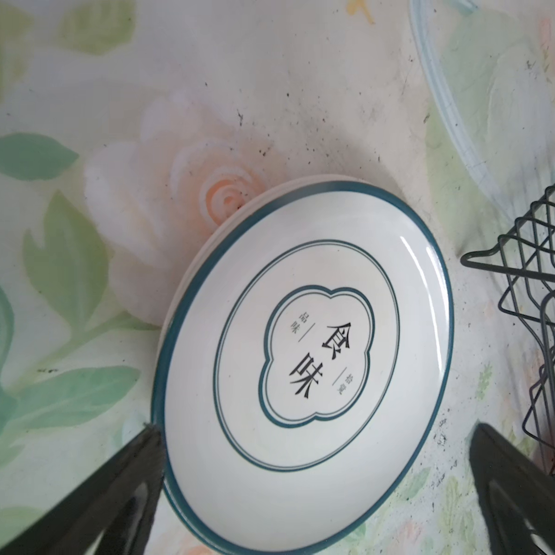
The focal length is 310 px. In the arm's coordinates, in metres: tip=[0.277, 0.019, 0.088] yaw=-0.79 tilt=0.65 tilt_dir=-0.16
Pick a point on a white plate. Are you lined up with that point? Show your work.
White plate: at (313, 309)
Spot straight below the gripper: (248, 372)
Offset right in the image ≈ 0.035 m
Offset up in the image ≈ 0.024 m
Image right, in the arm's axes = (cos(yaw), sin(yaw)) = (cos(-0.79), sin(-0.79)) = (0.704, -0.710)
Image up, in the arm's axes = (-sin(yaw), cos(yaw)) = (0.710, 0.704)
Move = offset right × image right + offset up × image up = 0.035 × (0.704, -0.710) + 0.024 × (0.710, 0.704) = (0.042, -0.008) m
New position = tip + move = (0.277, 0.019) + (0.042, -0.008) = (0.319, 0.011) m
Distance to move = √(0.042² + (-0.008)²) = 0.043 m
Lined up (within 0.02 m)? 0.043 ≥ 0.02, so no
